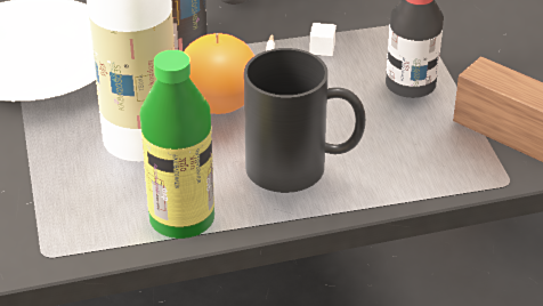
Work out how far the bottle at x=414, y=41 is from the camera's viewpoint.
A: 3.34 m
B: 1.23 m
C: 2.03 m
D: 5.49 m
B
How far off is the plate at x=21, y=49 from whoever took this picture?
A: 2.58 m
B: 1.34 m
B
Tell me how much more distant pixel x=173, y=290 is than pixel x=63, y=73.
A: 1.37 m
B: 2.70 m
C: 0.70 m
C
How far does the camera sit from the block at x=516, y=110?
A: 2.36 m
B: 1.19 m
B
distance from camera to pixel x=81, y=19?
A: 1.97 m
B: 1.36 m
B
Is the camera closer to pixel x=169, y=75 than to pixel x=217, y=138?
A: Yes
B: No
A
